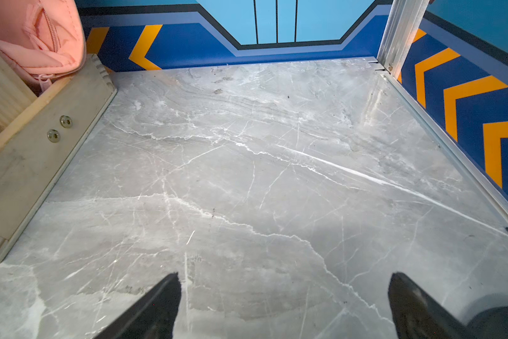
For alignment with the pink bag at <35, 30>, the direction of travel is left.
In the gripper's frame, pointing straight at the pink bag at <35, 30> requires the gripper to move up.
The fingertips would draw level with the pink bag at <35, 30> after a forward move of 21 centimeters.
